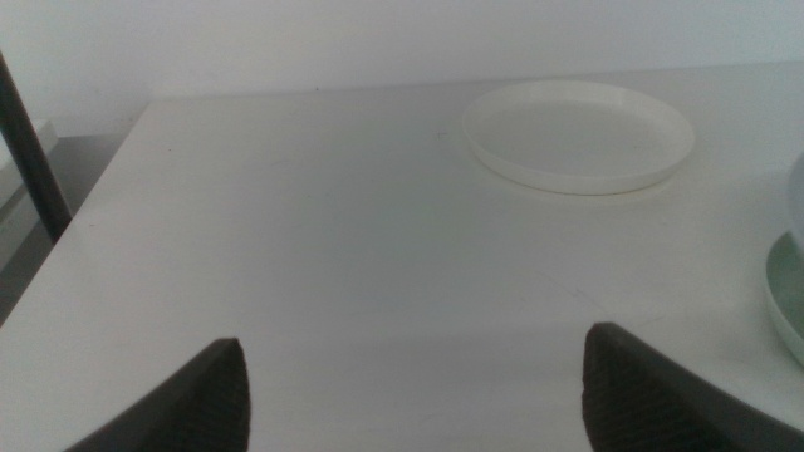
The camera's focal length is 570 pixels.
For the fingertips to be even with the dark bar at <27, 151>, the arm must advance eleven inches.
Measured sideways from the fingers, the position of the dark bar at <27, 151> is ten inches to the left.
